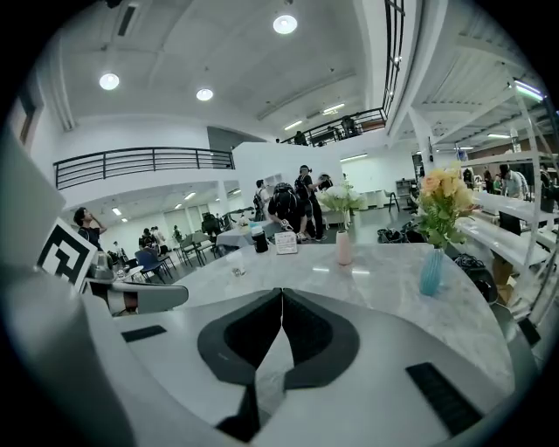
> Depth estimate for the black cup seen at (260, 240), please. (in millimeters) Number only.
795
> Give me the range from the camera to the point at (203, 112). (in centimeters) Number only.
376
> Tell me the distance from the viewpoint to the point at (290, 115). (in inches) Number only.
217
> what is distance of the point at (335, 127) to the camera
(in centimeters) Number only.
421
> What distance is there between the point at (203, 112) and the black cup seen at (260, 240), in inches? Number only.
242
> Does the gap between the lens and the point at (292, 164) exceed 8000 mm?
no
